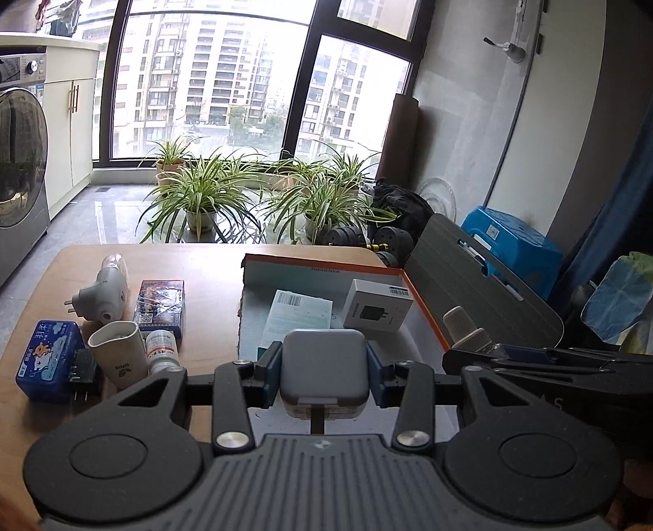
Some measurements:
Who's farther from the camera here, the point seen at column 324, row 370 or point column 166, row 158? Tell me briefly.
I'd go with point column 166, row 158.
please estimate depth for point column 124, row 136
I need it in feet. Tell me briefly.
Estimated at 5 feet.
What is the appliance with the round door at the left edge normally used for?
Washing or drying clothes
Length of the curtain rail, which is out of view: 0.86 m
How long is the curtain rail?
0.86 m
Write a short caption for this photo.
A gripper faces a cluttered table with leafy potted plants and tall windows behind it.
what is distance of point column 422, row 71 to the camera
I need it in feet. Tell me briefly.
Looks like 6 feet.
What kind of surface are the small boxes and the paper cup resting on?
A light wooden tabletop
